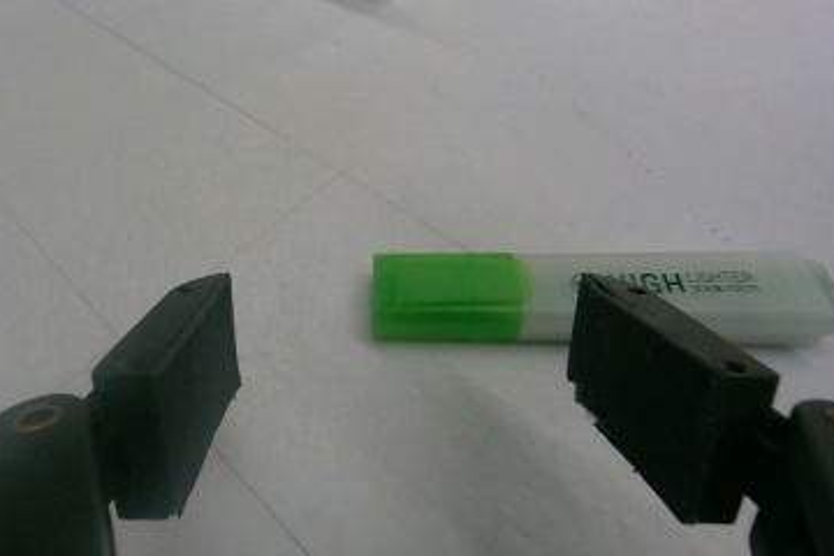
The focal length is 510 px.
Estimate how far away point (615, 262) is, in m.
0.139
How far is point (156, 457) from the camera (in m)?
0.069
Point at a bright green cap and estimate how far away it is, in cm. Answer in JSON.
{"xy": [450, 297], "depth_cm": 13.7}
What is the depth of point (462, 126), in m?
0.200
